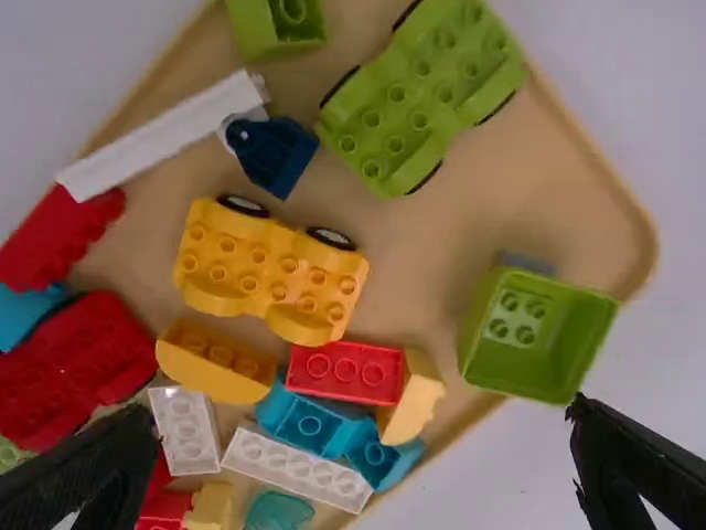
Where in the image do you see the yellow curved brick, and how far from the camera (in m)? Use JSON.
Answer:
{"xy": [217, 360], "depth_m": 0.234}

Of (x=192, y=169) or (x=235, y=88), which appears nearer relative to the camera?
(x=235, y=88)

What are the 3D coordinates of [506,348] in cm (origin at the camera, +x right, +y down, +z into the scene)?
(8.1, 4.5, 24.2)

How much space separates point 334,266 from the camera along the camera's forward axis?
0.218m

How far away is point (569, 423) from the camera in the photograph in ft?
0.944

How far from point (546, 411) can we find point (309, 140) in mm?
230

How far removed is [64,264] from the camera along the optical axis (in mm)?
226

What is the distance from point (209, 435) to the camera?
0.263 m

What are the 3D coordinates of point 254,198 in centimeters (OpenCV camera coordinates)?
(-6.0, -3.9, 23.7)

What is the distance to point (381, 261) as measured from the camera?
0.818 feet

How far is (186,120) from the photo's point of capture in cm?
18.9

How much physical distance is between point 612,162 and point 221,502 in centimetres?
31.5

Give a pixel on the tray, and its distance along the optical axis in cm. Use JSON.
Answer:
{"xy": [590, 211], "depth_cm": 24.6}

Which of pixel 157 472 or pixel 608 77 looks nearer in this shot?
pixel 608 77

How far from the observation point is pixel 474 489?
30.2cm

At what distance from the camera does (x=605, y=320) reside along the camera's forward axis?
21.5 centimetres

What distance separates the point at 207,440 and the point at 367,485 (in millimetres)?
105

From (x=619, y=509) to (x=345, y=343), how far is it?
18.2 centimetres

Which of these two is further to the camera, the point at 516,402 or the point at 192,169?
the point at 516,402
